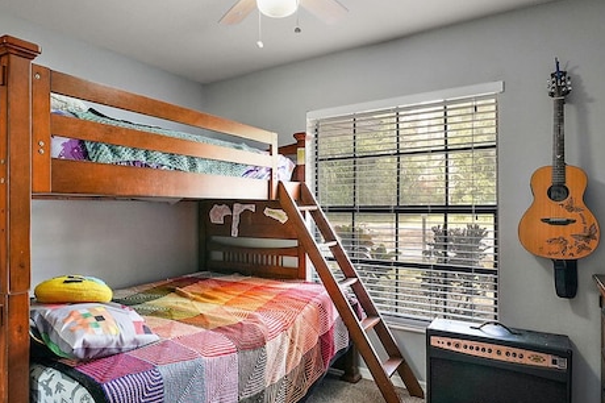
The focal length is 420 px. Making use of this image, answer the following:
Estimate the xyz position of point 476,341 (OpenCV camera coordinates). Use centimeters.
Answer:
(101, 82, 246)

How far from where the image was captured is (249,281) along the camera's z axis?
10.8 feet

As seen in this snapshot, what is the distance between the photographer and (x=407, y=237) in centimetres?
310

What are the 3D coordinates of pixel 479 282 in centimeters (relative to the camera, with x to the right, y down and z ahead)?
(117, 54, 283)

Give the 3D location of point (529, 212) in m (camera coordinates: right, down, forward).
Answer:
(1.34, 0.07, 2.55)

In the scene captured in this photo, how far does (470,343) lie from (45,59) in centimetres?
324

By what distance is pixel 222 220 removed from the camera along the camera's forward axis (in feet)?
12.5

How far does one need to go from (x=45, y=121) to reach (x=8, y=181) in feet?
0.82

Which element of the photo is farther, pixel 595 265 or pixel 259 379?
pixel 595 265

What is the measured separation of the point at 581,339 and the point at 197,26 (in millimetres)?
3081

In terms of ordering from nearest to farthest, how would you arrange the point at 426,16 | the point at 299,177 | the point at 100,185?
the point at 100,185 < the point at 426,16 < the point at 299,177

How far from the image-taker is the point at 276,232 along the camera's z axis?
349 centimetres

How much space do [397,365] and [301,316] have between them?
796 mm

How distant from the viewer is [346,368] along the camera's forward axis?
313cm

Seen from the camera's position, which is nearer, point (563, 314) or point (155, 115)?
point (155, 115)

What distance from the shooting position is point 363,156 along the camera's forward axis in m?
3.28

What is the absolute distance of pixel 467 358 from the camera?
8.11 feet

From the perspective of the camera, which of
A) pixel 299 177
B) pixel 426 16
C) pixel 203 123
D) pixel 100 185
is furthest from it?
pixel 299 177

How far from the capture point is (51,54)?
2787 millimetres

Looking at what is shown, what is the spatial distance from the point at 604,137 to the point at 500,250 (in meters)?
0.85

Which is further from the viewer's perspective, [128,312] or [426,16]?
[426,16]

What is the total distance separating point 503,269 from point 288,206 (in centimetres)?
144

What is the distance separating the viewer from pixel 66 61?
2871 mm
